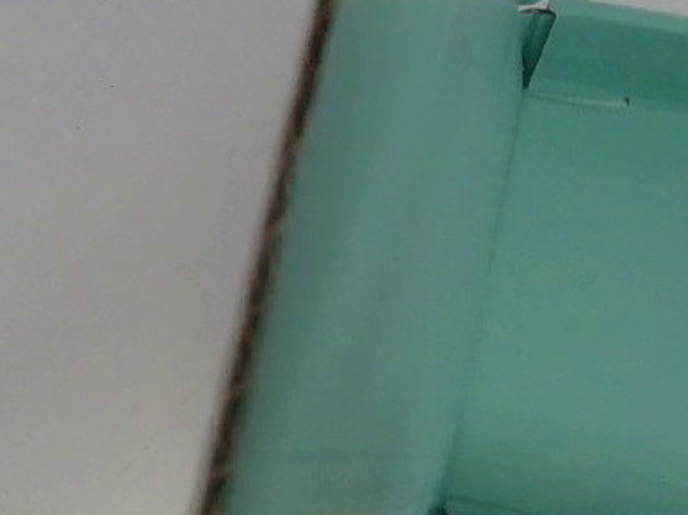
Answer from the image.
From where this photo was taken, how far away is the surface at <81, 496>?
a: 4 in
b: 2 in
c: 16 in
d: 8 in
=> d
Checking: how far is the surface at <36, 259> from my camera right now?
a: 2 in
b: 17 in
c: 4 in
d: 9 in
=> d
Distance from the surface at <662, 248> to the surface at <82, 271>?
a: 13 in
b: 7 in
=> b
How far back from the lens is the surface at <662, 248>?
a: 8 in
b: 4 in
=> a
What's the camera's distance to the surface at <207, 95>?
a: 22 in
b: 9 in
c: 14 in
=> b
